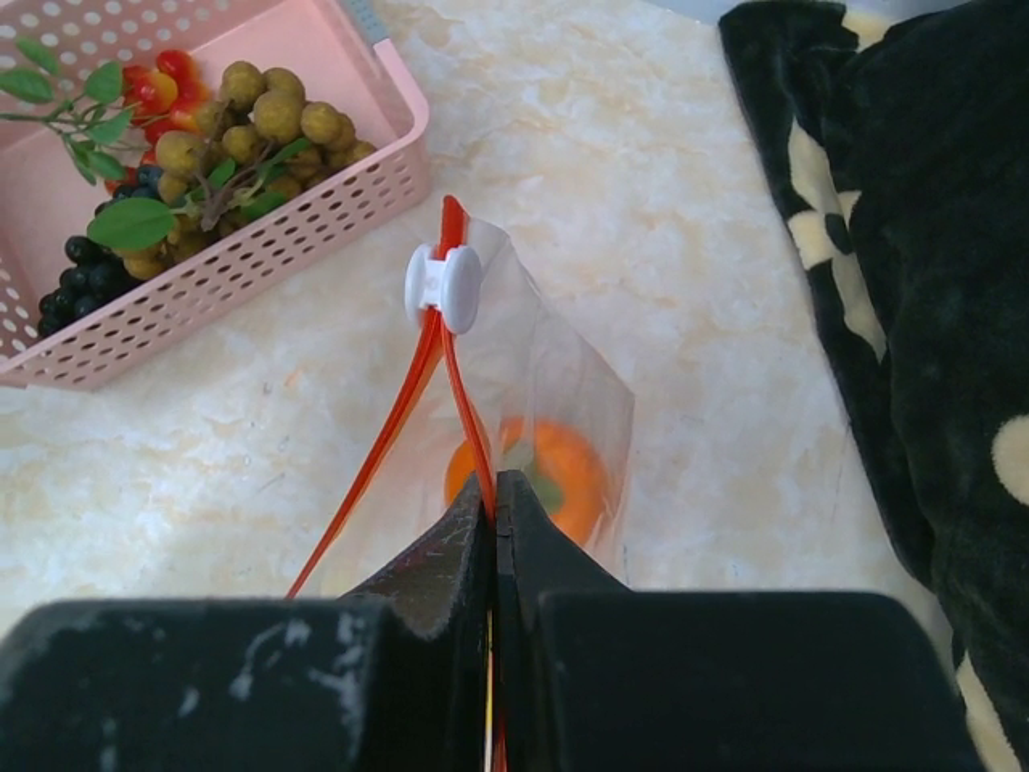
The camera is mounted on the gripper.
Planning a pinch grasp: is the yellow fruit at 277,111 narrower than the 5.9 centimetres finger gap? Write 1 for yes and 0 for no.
1
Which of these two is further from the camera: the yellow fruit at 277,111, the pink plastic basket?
The pink plastic basket.
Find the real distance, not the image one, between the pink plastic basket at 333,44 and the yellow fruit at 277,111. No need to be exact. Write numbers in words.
Fifteen centimetres.
